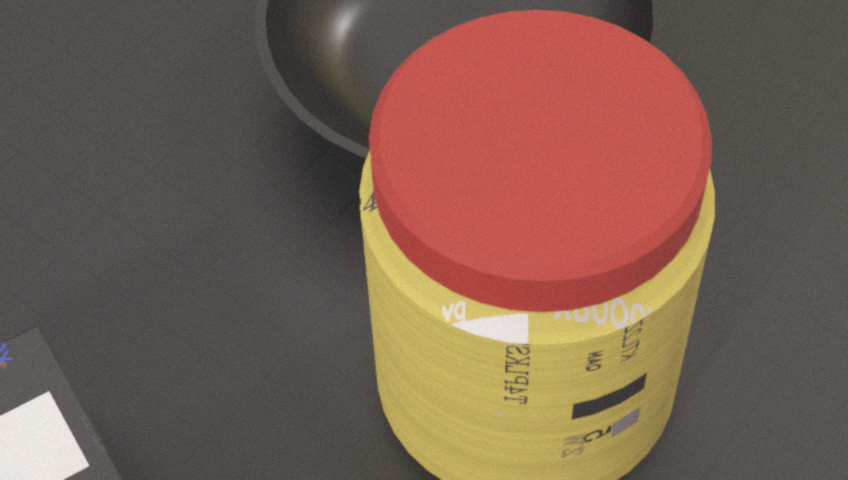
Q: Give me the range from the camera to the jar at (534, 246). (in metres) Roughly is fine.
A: roughly 0.29 m
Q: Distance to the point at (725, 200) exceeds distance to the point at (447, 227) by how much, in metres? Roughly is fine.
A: roughly 0.12 m
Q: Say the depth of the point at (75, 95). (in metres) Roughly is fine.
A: roughly 0.44 m
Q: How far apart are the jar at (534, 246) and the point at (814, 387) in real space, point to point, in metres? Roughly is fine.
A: roughly 0.12 m
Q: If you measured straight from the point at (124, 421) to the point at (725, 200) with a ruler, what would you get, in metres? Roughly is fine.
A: roughly 0.16 m
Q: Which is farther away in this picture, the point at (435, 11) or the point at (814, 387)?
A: the point at (435, 11)
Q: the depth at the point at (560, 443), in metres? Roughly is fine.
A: roughly 0.34 m
